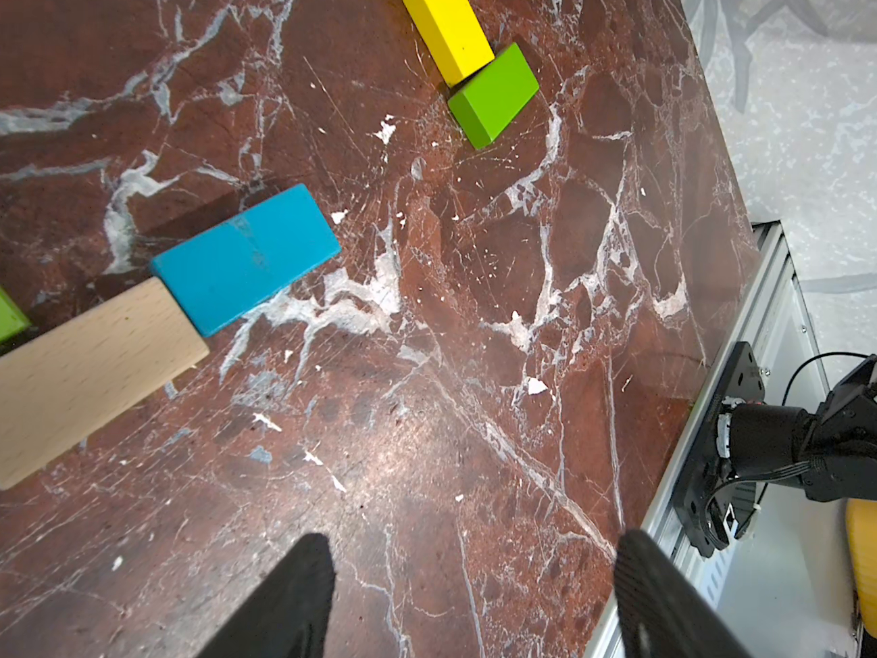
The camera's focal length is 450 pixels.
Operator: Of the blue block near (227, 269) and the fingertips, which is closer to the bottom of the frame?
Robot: the fingertips
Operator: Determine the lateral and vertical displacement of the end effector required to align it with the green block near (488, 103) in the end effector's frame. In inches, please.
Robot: 0.3in to the right / 2.5in up
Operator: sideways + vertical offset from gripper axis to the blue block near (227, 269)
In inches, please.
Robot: 3.4in to the left / 0.9in up
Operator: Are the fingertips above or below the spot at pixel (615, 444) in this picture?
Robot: below
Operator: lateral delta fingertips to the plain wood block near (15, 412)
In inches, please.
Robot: 4.9in to the left
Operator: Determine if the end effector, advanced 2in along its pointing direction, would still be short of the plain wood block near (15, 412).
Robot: no
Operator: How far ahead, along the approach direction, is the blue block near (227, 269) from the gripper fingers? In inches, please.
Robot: 3.4in
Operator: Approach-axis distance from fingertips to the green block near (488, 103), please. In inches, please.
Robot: 8.2in
